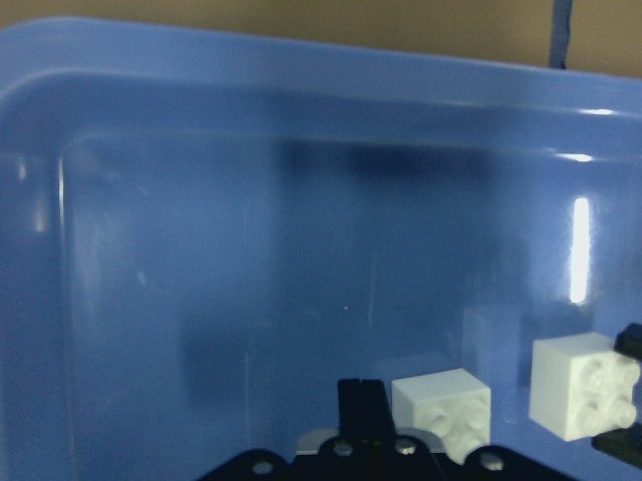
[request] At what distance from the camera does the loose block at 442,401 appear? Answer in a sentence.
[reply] The picture puts the loose block at 442,401 at a depth of 168 millimeters.
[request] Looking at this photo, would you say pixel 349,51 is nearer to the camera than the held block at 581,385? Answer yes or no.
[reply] yes
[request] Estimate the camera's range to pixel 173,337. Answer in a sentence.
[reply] Measured from the camera, pixel 173,337 is 157 millimeters away.
